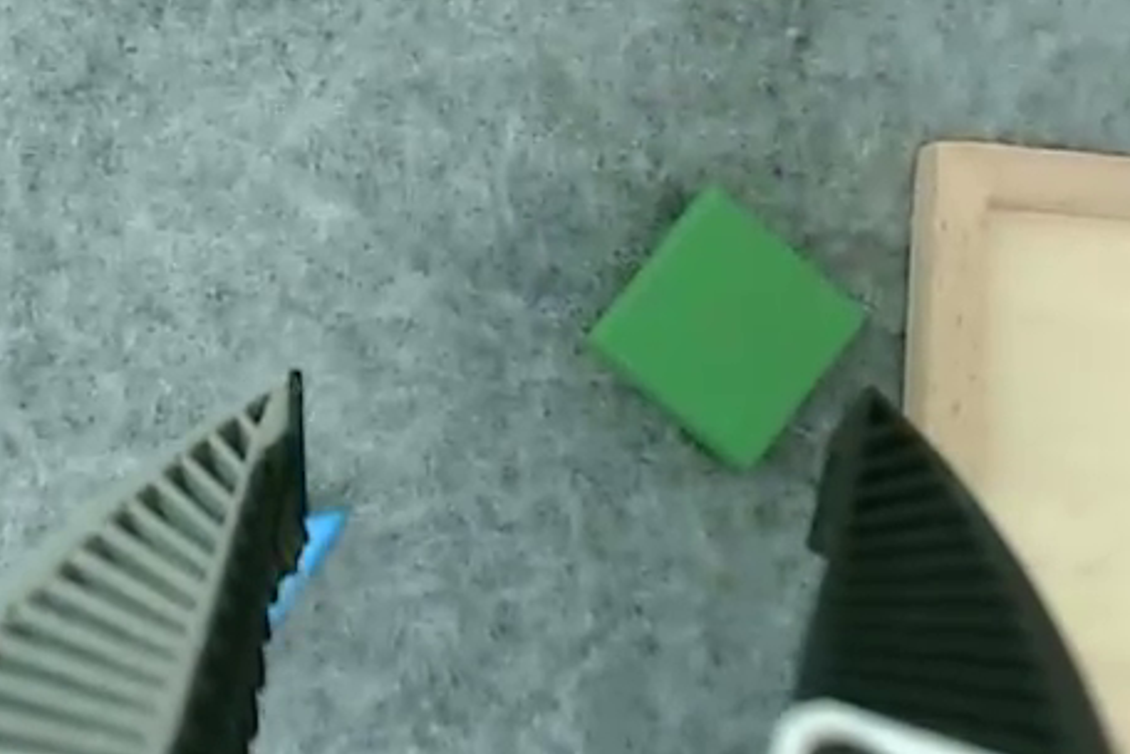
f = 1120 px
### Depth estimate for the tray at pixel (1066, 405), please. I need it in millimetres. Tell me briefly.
180 mm or so.

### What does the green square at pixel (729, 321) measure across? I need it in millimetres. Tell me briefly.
About 34 mm across.

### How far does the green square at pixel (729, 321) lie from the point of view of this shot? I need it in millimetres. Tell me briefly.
Roughly 179 mm.

